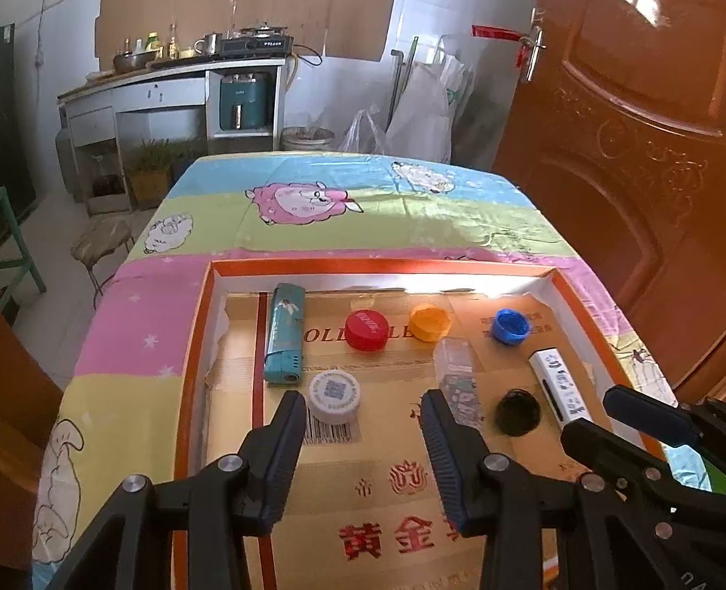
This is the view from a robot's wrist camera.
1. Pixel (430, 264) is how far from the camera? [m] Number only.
0.257
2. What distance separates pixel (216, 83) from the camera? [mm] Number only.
1201
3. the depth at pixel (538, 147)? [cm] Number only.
74.9
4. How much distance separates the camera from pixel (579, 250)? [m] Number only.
0.650
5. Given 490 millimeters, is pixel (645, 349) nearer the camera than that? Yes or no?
yes
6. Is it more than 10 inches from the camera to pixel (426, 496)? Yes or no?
no
